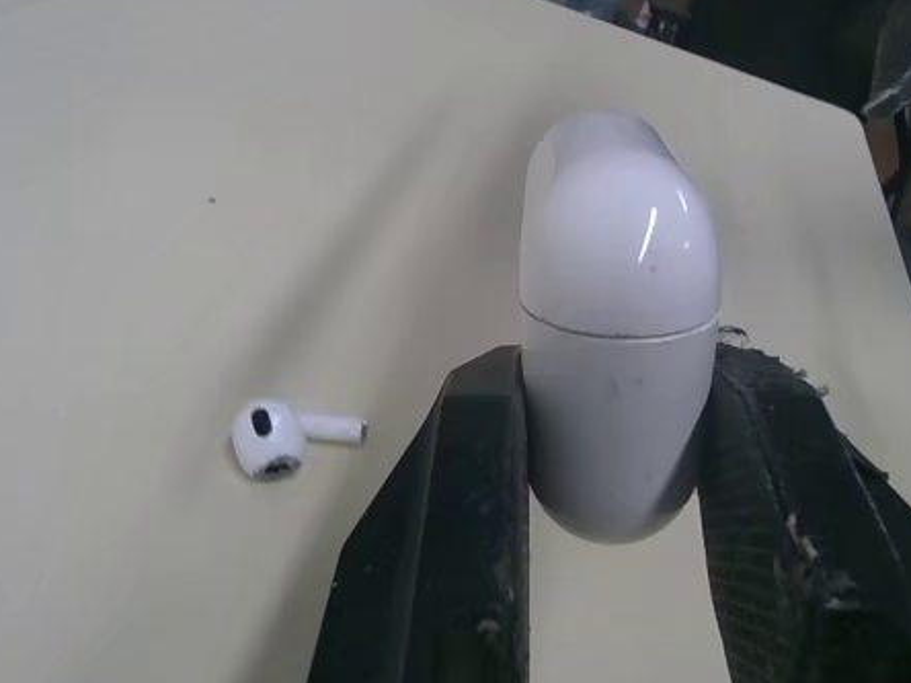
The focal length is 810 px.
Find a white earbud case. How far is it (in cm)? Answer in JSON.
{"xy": [616, 351], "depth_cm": 7.6}
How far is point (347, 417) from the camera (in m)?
0.208
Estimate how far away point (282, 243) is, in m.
0.259
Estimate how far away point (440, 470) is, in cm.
6.9
